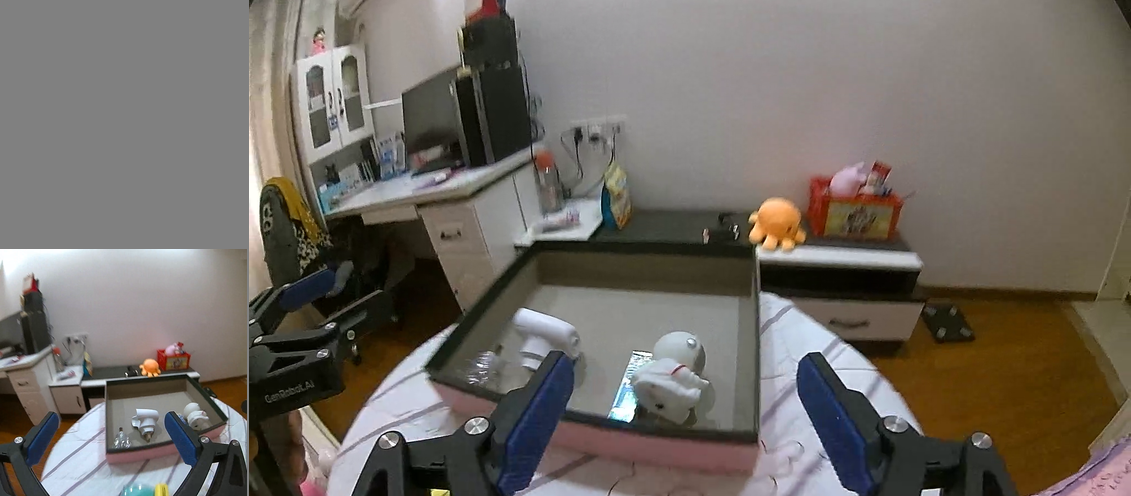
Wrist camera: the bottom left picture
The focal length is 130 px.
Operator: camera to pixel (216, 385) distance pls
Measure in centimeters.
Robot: 166.6cm.
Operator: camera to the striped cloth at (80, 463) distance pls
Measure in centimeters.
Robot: 19.6cm.
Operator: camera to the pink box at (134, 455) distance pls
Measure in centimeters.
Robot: 19.3cm.
